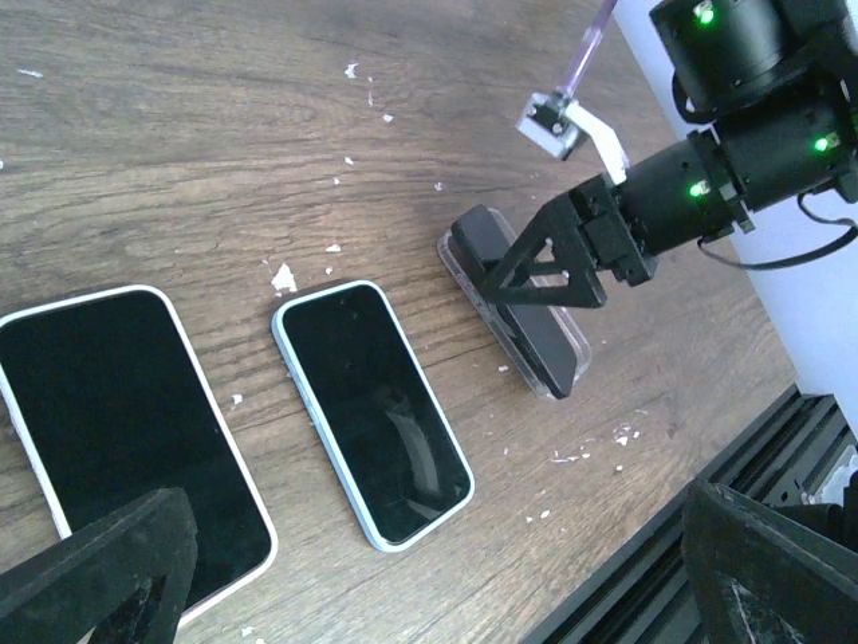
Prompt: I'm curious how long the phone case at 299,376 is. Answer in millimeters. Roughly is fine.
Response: About 154 mm, I think.

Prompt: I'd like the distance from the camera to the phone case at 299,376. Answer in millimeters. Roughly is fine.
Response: I'd say 287 mm.

